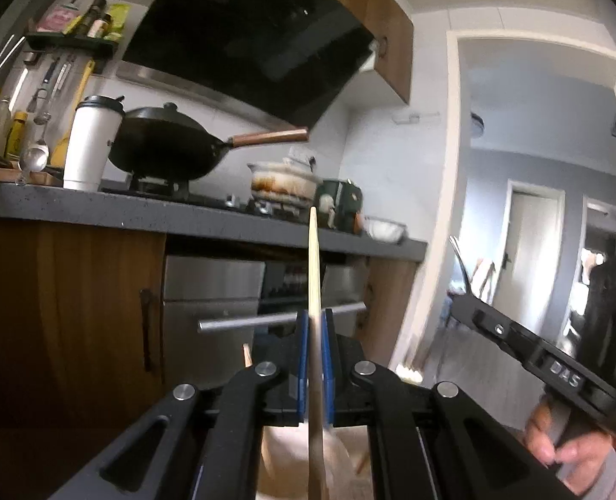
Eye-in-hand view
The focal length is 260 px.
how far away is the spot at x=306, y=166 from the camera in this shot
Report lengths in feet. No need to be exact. roughly 4 ft
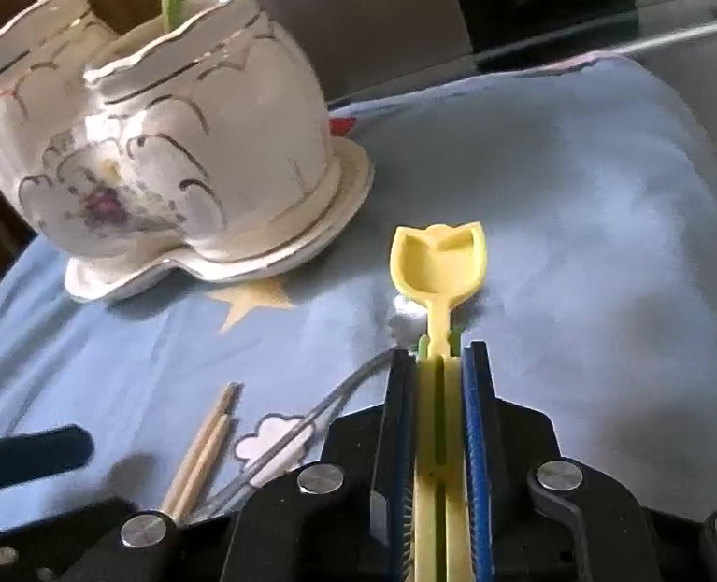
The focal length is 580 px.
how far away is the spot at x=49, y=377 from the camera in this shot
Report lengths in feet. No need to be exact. roughly 1 ft
